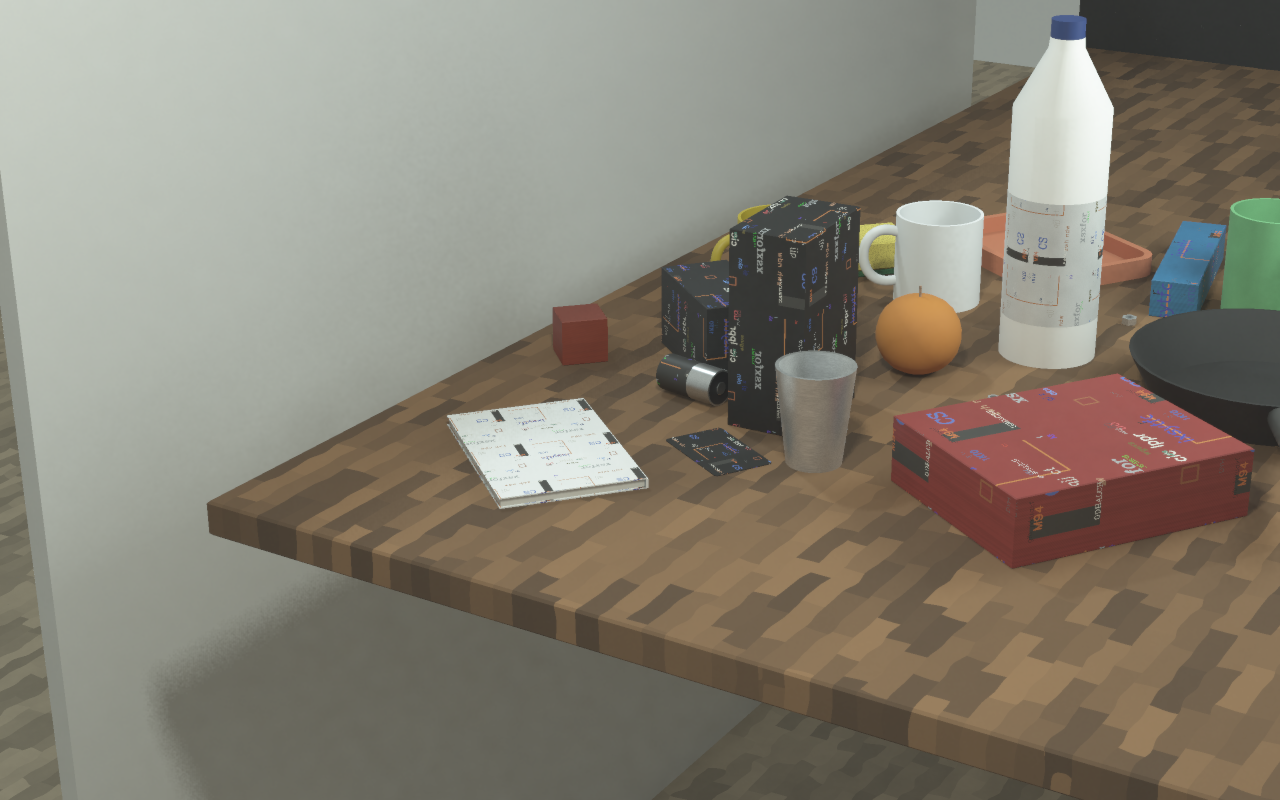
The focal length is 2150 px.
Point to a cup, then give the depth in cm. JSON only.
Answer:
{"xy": [815, 408], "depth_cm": 171.5}

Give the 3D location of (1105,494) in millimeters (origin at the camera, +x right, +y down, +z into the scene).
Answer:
(345, 70, 1594)

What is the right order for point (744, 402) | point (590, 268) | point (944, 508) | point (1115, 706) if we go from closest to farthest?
point (1115, 706) < point (944, 508) < point (744, 402) < point (590, 268)

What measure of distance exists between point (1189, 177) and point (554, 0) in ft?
2.580

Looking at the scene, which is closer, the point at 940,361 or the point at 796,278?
the point at 796,278

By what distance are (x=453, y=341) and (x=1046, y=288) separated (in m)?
0.652

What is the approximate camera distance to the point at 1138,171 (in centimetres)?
254.5

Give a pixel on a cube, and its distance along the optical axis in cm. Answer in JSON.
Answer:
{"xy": [580, 334], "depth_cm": 196.2}

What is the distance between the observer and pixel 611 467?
1.735 m

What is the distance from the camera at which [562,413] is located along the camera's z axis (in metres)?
1.841

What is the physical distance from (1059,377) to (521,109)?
2.214 feet

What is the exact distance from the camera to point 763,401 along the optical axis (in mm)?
1811

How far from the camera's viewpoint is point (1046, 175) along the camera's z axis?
1.890 metres

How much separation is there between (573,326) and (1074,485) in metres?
0.551

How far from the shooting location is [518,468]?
1.734m

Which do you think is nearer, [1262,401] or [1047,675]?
[1047,675]

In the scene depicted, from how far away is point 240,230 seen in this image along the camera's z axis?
76.51 inches

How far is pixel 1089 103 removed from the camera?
187.1 cm

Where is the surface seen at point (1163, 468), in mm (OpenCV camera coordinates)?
(391, 51, 1609)
